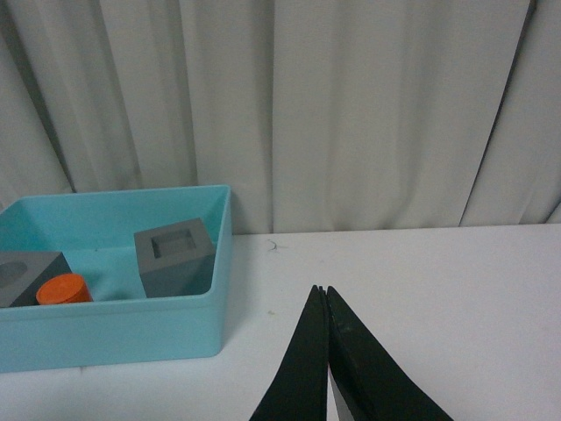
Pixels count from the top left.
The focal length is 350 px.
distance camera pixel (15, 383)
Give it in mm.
I'd say 370 millimeters.

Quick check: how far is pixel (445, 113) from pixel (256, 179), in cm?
Roughly 28.6 centimeters.

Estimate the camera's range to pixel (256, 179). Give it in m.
Pixel (256, 179) sits about 0.539 meters away.

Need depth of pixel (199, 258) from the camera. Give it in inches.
Pixel (199, 258) sits about 16.3 inches away.

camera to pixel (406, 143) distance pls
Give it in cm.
Somewhere near 51.8 centimeters.

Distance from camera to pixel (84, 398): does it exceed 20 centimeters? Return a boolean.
True

